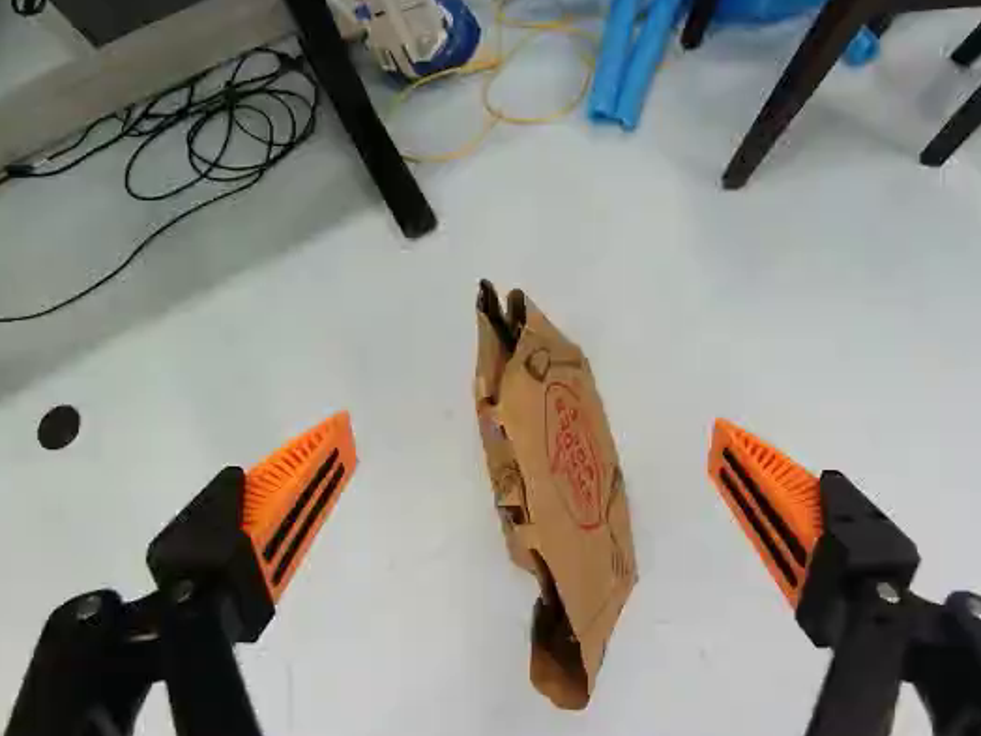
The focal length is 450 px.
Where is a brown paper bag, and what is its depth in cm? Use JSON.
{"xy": [543, 424], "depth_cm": 48.1}
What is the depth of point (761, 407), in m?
0.74
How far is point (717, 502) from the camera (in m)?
0.70
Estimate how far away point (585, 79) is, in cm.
98.0
